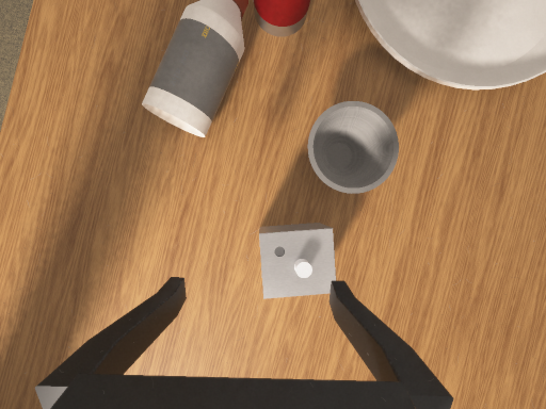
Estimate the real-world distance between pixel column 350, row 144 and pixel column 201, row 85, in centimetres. 15.1
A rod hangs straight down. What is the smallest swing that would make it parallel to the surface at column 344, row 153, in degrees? 89
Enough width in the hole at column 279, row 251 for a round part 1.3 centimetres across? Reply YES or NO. NO
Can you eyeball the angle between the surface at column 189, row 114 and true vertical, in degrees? 51
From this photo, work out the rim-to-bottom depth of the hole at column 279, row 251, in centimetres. 0.5
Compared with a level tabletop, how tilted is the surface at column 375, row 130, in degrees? 63
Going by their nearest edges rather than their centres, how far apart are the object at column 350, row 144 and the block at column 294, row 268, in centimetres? 3.2
